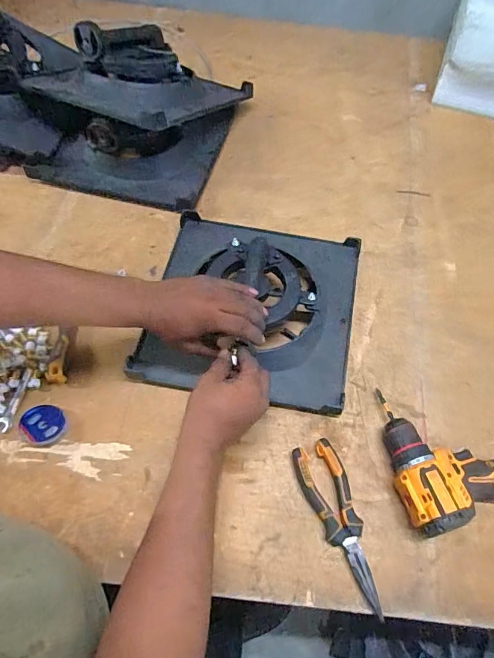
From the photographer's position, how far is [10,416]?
56.0 centimetres

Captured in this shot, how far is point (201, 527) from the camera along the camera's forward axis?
0.351 meters

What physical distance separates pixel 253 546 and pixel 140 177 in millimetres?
626

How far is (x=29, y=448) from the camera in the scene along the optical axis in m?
0.539

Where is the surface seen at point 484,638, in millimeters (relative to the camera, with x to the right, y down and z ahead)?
(458, 596, 684)

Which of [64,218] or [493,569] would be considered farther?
[64,218]

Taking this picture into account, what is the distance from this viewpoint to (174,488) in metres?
0.381

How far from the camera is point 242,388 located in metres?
0.426

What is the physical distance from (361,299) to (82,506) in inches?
19.09

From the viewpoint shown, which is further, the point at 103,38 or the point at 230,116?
the point at 230,116

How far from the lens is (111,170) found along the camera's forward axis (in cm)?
75.4

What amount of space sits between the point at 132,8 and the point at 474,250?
97.5cm

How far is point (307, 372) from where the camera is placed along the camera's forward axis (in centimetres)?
55.9

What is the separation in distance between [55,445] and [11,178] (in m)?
0.496

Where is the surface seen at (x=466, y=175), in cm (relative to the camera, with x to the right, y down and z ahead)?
(42.7, -28.9, 76.4)

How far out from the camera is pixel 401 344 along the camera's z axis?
59.7cm

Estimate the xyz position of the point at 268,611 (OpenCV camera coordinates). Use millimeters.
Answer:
(66, 800, 1073)

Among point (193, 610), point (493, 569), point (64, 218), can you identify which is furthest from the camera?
point (64, 218)

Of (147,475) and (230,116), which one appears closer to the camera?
(147,475)

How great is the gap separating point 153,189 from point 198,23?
21.77 inches

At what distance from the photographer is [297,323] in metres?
0.629

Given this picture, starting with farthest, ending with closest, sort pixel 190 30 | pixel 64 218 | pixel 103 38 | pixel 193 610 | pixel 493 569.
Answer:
pixel 190 30
pixel 64 218
pixel 103 38
pixel 493 569
pixel 193 610

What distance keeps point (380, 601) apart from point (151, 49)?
90.3 centimetres
